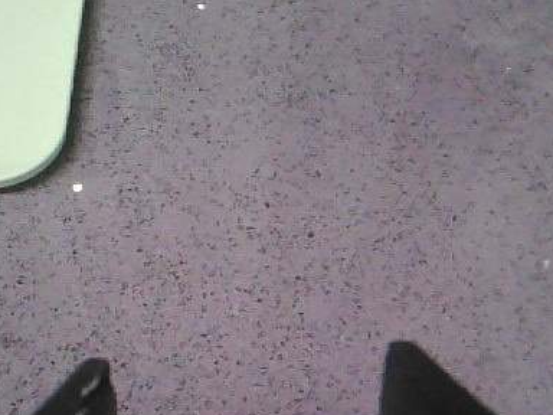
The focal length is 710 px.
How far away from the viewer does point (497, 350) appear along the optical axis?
0.323m

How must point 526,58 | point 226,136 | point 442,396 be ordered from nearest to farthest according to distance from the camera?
point 442,396 → point 226,136 → point 526,58

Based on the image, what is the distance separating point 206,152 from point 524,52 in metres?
0.201

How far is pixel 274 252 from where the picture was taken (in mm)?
338

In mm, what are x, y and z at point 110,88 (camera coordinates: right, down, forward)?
(-91, -65, 383)

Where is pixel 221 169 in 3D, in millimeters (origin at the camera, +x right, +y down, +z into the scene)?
(-28, -20, 361)

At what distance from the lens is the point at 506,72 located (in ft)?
1.367

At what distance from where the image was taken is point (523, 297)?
0.339 m

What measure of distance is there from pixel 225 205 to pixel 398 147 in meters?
0.099

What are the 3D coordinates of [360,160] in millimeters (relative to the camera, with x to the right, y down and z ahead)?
(44, -24, 373)

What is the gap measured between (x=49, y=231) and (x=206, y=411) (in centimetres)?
11.4

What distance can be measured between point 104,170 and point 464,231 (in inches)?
7.15

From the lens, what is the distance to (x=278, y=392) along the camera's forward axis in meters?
0.302

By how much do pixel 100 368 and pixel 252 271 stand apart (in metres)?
0.222

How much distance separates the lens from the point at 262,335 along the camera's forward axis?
1.034ft

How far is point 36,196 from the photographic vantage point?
0.341 meters

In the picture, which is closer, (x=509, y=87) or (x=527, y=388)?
(x=527, y=388)

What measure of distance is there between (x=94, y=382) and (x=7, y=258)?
0.796 ft

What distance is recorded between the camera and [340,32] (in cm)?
42.2

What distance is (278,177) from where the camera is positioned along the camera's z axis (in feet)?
1.188

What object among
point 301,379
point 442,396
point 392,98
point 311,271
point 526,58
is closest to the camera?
point 442,396

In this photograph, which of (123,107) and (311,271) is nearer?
(311,271)
